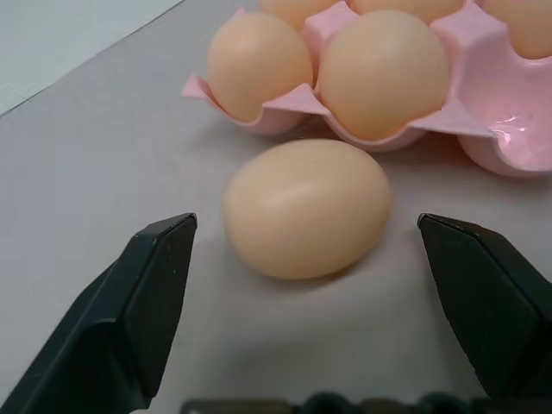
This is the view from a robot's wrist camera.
Between pixel [54, 109] and the pink egg carton at [448, 122], the one that comes first in depth is the pink egg carton at [448, 122].
Relative to the camera, pixel [169, 28] sits at a depth of 21.7 centimeters.
Pixel [242, 237] is at a depth of 9.3 centimeters.
Relative to the camera, pixel [222, 36] sits at a depth of 11.4 centimeters.
The depth of pixel [243, 363] is 9.3 centimeters.
The range from the camera to pixel [281, 91] is 11.5 centimeters.
The picture puts pixel [465, 39] at a depth of 10.7 centimeters.
The Euclidean distance from pixel [242, 237] to the pink egg carton at [448, 122] measures 6.7 centimeters.
